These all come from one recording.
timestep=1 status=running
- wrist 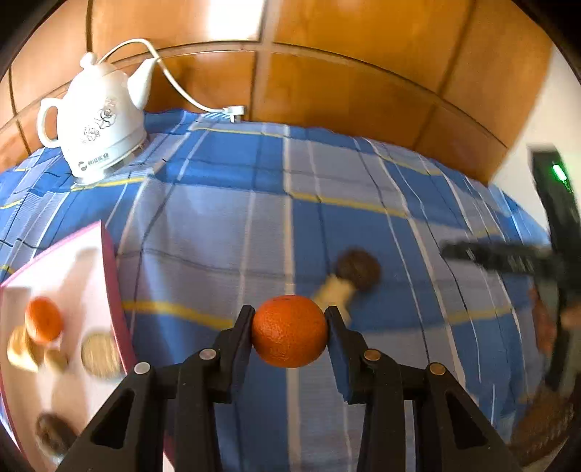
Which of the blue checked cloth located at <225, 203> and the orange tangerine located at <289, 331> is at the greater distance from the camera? Out of the blue checked cloth located at <225, 203> and the orange tangerine located at <289, 331>, the one further from the camera is the blue checked cloth.
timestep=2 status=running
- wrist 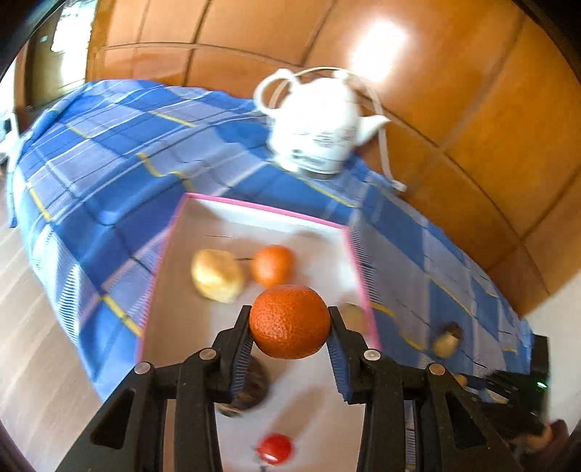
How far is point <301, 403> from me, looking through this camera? The camera sees point <301, 403> at a depth of 6.0 inches.
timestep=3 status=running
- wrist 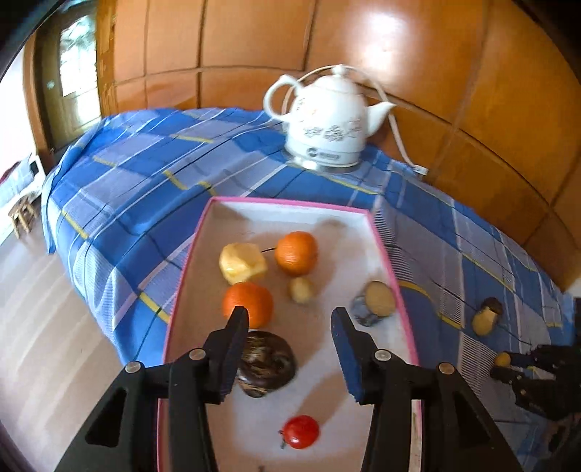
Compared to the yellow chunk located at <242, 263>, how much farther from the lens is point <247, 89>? The distance from the camera to point <247, 89> exceeds that to the yellow chunk located at <242, 263> by 13.1 inches.
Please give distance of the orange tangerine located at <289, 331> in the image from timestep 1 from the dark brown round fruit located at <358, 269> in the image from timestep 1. The vector from the orange tangerine located at <289, 331> in the image from timestep 1 to the dark brown round fruit located at <358, 269> in the image from timestep 1 has a length of 4.4 inches.
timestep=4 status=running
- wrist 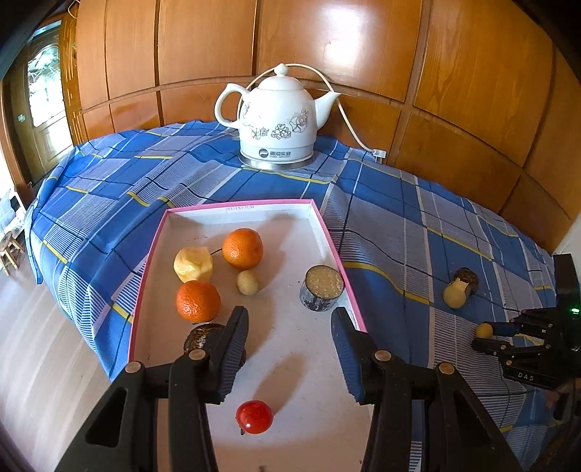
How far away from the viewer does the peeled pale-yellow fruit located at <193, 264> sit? Looking through the camera, the peeled pale-yellow fruit located at <193, 264> is about 7.5 inches away.
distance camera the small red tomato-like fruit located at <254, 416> The small red tomato-like fruit located at <254, 416> lies at roughly 4.6 inches from the camera.
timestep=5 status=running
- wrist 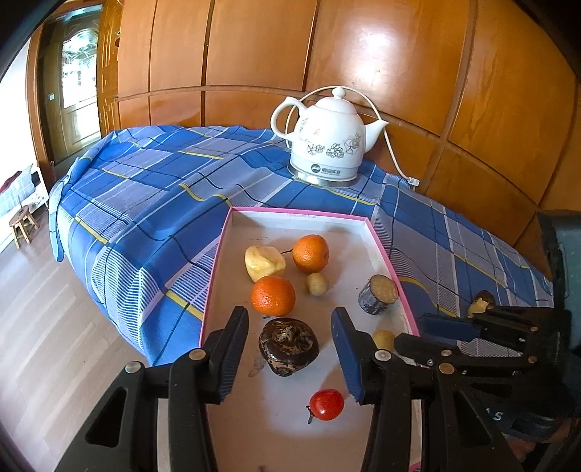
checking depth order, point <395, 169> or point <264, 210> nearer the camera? From the camera's viewpoint, the closer of point <395, 169> and point <264, 210> is point <264, 210>.
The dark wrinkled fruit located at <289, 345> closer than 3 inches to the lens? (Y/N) N
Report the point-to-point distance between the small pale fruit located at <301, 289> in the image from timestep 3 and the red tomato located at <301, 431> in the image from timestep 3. As the crow flies, the small pale fruit located at <301, 289> in the image from timestep 3 to the red tomato located at <301, 431> in the image from timestep 3 is 4.4 inches.
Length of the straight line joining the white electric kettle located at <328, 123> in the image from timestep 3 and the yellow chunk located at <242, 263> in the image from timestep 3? The segment joining the white electric kettle located at <328, 123> in the image from timestep 3 and the yellow chunk located at <242, 263> in the image from timestep 3 has a length of 10.6 inches.
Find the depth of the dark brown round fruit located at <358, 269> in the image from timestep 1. The distance from the camera to the dark brown round fruit located at <358, 269> in the image from timestep 1 is 7.2 inches.
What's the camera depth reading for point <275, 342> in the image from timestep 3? Point <275, 342> in the image from timestep 3 lies at roughly 5.8 inches from the camera.
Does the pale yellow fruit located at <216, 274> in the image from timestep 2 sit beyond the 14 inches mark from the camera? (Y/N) N
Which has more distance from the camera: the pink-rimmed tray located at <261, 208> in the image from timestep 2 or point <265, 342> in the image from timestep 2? Between the pink-rimmed tray located at <261, 208> in the image from timestep 2 and point <265, 342> in the image from timestep 2, the one that lies farther from the camera is the pink-rimmed tray located at <261, 208> in the image from timestep 2.
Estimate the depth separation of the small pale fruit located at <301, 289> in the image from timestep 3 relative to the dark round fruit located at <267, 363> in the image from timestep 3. The additional distance from the camera to the small pale fruit located at <301, 289> in the image from timestep 3, beyond the dark round fruit located at <267, 363> in the image from timestep 3, is 1.9 inches.
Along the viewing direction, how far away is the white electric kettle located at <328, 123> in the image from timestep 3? The white electric kettle located at <328, 123> in the image from timestep 3 is at a depth of 12.2 inches.
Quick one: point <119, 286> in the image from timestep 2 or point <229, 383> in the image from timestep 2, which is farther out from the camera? Looking at point <229, 383> in the image from timestep 2 and point <119, 286> in the image from timestep 2, the one further back is point <119, 286> in the image from timestep 2.
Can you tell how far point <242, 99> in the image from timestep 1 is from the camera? The z-distance from the camera to point <242, 99> in the image from timestep 1 is 13.8 inches.
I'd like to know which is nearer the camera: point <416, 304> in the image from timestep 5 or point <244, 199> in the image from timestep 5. Of point <416, 304> in the image from timestep 5 and point <244, 199> in the image from timestep 5, nearest the camera position is point <416, 304> in the image from timestep 5.
